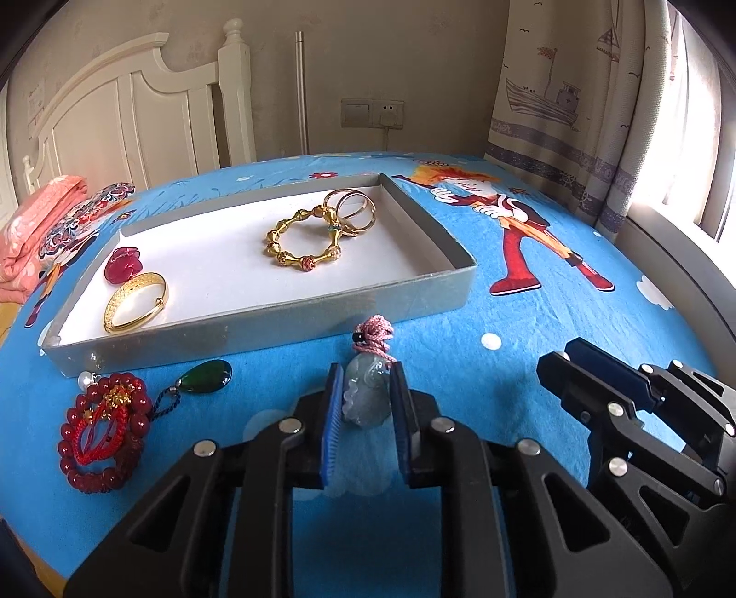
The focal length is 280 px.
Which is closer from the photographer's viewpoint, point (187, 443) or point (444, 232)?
point (187, 443)

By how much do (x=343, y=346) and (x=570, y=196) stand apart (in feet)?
1.860

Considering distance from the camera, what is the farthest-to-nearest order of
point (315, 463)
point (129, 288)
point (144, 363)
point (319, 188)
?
point (319, 188), point (129, 288), point (144, 363), point (315, 463)

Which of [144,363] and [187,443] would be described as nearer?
[187,443]

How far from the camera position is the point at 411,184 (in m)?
0.339

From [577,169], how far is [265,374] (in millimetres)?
610

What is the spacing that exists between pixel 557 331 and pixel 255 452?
18.1 cm

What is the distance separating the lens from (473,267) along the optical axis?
0.482ft

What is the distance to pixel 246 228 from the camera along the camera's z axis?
0.764ft

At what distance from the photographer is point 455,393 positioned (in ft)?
0.418

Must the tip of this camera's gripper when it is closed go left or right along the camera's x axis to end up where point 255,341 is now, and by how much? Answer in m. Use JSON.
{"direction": "left", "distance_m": 0.057}

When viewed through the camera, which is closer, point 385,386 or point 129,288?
point 385,386

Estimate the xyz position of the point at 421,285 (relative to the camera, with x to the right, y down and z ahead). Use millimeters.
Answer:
(28, -9, 143)

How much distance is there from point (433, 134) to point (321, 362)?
79.9 cm

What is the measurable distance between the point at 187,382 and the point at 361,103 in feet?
2.637

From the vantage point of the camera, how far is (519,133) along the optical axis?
43.1 centimetres

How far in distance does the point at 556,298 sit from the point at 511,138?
0.461 meters

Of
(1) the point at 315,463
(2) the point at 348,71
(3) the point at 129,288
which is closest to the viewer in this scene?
(1) the point at 315,463

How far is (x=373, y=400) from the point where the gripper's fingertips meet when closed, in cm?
1.6

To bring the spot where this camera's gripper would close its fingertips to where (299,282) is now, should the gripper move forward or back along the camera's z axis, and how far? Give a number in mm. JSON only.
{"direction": "forward", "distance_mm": 53}

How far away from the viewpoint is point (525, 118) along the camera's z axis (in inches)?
15.83

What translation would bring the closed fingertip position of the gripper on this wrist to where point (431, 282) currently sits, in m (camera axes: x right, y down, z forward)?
(0.033, -0.045, 0.013)

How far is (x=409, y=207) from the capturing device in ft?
0.733

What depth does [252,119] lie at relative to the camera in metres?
0.657

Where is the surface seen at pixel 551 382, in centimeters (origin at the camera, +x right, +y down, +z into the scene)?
(8.5, 3.6, 10.7)

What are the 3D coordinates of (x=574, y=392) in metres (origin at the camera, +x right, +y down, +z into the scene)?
(0.086, 0.037, 0.090)

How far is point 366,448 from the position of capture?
0.108m
